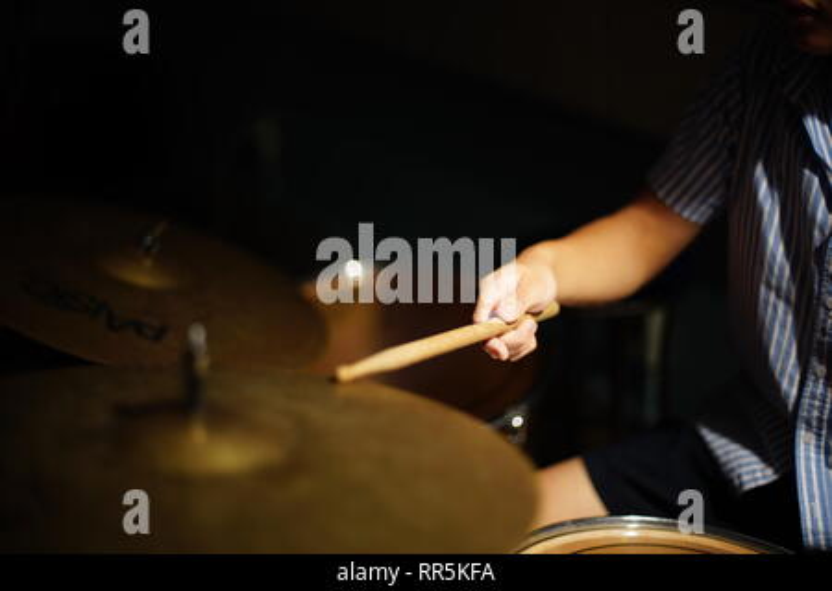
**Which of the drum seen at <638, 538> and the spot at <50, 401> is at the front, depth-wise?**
The spot at <50, 401>.

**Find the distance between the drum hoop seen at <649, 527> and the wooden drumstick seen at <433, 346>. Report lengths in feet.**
1.5ft.

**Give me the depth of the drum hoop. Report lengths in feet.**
7.3ft.

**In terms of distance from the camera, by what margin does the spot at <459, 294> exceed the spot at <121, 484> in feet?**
3.8ft.

